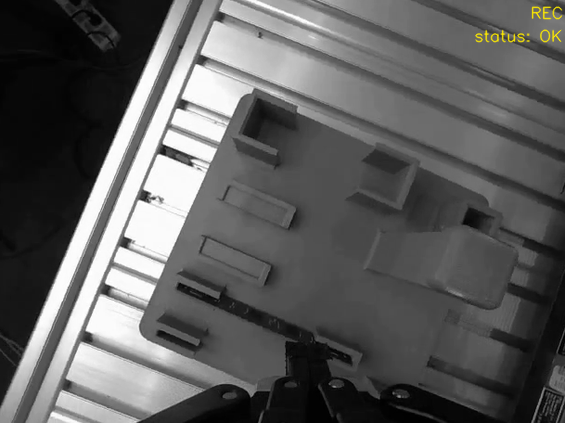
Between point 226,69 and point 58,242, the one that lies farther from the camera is point 58,242.
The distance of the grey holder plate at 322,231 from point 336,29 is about 16.8 centimeters.
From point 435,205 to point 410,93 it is 9.5 centimeters.
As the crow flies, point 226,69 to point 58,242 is 103.3 centimeters.
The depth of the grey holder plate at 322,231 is 28.6 centimeters.
